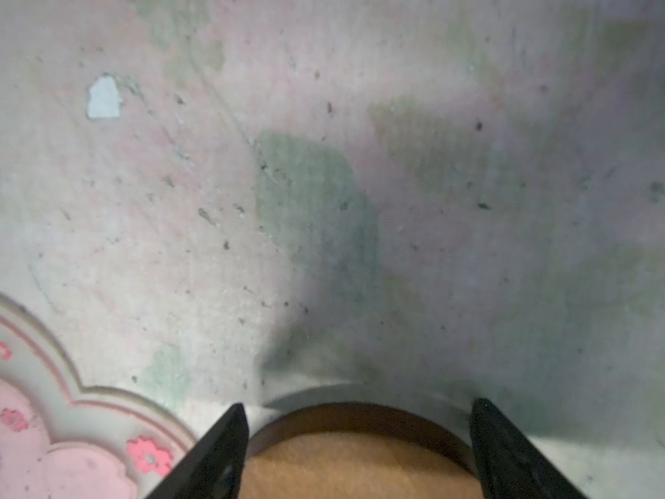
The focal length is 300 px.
**Question:** Could you work out how far sideways the hand must move to line up with the pink coaster @ (x=24, y=435) in m?
**Answer:** 0.128 m to the left

**Question:** In the gripper frame, how far must I translate up or down so I'm aligned with the pink coaster @ (x=24, y=435) in m?
**Answer:** 0.025 m down

**Question:** How far ahead, along the approach direction, is the pink coaster @ (x=24, y=435) from the gripper fingers in m?
**Answer:** about 0.012 m

